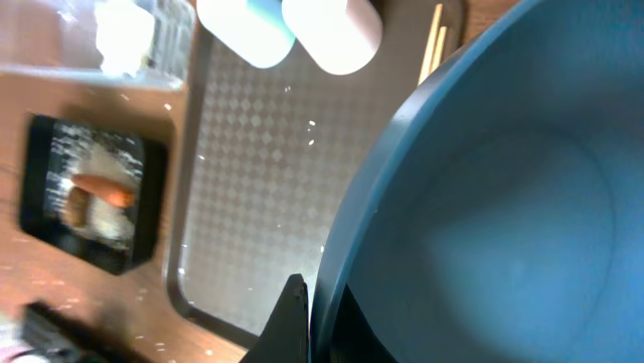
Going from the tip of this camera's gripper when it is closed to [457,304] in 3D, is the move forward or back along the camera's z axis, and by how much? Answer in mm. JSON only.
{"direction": "forward", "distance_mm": 27}

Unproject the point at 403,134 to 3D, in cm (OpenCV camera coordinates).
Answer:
(1.7, -0.9, 6.7)

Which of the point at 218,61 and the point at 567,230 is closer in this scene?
the point at 567,230

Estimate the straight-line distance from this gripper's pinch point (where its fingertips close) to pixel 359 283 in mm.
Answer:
16

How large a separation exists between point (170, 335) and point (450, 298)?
1.419 feet

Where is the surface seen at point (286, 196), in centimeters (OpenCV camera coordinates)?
(-3.6, 1.8, 36.0)

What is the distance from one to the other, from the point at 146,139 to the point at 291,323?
412mm

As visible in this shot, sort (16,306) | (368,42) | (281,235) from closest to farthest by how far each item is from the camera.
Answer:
(368,42)
(281,235)
(16,306)

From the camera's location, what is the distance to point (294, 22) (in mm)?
267

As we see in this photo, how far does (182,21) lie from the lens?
15.52 inches

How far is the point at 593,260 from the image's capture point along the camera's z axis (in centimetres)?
13.1

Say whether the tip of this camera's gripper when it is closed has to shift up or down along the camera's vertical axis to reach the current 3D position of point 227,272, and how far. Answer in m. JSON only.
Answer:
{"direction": "down", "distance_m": 0.077}

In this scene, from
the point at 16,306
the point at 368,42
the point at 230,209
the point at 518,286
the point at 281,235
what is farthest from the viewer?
the point at 16,306

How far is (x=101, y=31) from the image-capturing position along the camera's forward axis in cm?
41.6

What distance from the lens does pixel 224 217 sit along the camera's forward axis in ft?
1.287

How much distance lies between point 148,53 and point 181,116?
0.277ft

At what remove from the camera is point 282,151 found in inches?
14.26

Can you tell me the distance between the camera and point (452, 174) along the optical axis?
111 millimetres

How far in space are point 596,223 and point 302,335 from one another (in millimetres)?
130

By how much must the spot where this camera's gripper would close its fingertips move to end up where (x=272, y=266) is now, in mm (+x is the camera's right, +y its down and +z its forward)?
(-53, 63, 274)

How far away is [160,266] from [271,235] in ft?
0.610

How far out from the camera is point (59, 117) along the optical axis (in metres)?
0.535

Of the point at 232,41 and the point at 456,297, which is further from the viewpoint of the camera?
the point at 232,41

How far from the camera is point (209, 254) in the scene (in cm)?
40.2

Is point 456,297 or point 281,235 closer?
point 456,297

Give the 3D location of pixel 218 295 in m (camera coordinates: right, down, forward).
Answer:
(-0.123, 0.142, 0.399)

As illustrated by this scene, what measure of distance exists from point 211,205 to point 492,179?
34.4cm
